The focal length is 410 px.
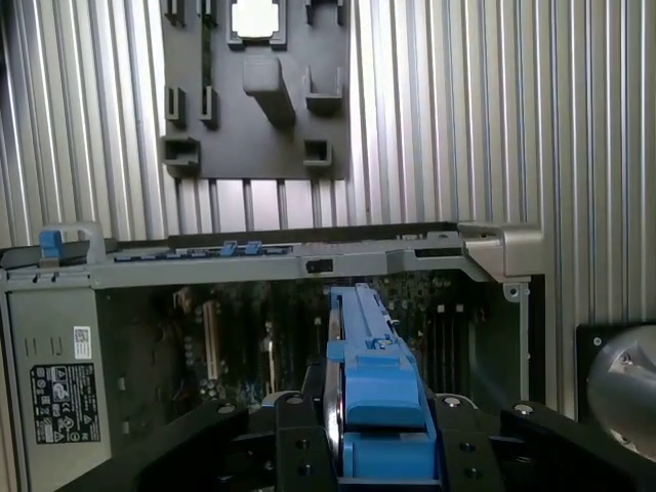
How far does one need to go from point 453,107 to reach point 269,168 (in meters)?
0.219

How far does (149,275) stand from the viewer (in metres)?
0.300

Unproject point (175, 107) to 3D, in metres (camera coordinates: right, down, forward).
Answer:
(-0.161, -0.154, 0.429)

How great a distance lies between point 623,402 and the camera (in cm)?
44.4

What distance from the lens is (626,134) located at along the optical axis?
0.460 meters

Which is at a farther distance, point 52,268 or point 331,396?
point 52,268

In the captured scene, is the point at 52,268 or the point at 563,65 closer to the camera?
the point at 52,268

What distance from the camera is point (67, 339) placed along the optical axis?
308 millimetres

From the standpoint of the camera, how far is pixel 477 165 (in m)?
0.460

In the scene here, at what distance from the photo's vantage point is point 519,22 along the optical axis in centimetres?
45.5

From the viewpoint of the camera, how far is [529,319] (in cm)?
32.0

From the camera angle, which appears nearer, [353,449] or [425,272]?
[353,449]

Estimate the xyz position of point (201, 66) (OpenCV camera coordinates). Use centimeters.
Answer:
(-13.6, -20.0, 43.5)

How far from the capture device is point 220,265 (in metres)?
0.299

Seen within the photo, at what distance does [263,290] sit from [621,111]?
456 mm

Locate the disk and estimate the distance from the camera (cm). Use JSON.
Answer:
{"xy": [371, 359], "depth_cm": 12.0}

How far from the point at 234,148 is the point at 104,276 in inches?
8.36

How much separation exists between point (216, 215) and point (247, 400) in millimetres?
215
